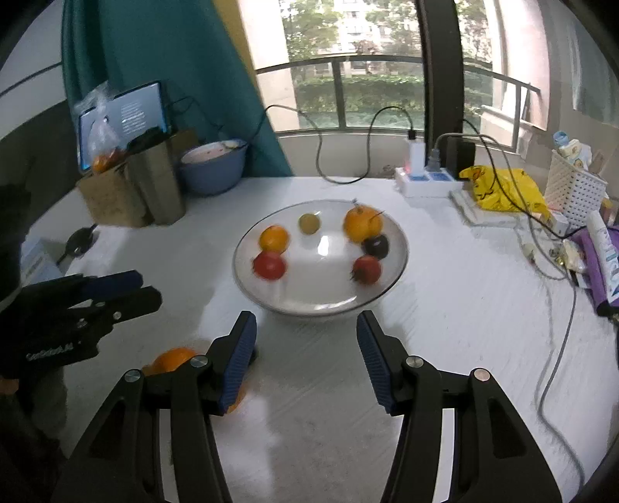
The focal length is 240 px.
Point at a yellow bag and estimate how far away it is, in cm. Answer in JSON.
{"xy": [488, 196], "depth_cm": 23.6}
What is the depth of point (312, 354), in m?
0.171
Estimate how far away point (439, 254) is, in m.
0.232
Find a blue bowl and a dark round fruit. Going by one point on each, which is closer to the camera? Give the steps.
Blue bowl: at (211, 168), depth ≈ 36.9 cm
Dark round fruit: at (377, 247), depth ≈ 22.3 cm
Comparison: 22.3 < 36.9
Answer: dark round fruit
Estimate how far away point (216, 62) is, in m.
0.295
